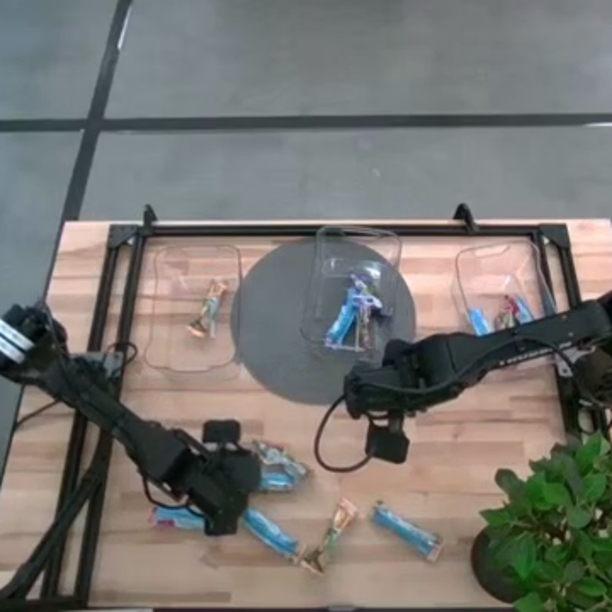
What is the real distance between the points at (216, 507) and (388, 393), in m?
0.283
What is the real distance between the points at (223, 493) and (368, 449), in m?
0.213
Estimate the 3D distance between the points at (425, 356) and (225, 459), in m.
0.389
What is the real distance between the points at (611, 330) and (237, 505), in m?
0.546
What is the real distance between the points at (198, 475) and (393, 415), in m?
0.296
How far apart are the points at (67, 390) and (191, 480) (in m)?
0.219
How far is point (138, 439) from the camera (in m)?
0.718
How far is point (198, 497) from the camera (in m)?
0.763
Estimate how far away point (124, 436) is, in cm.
70.6
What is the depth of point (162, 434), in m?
0.733
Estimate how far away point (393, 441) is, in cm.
79.3
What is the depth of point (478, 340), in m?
0.664
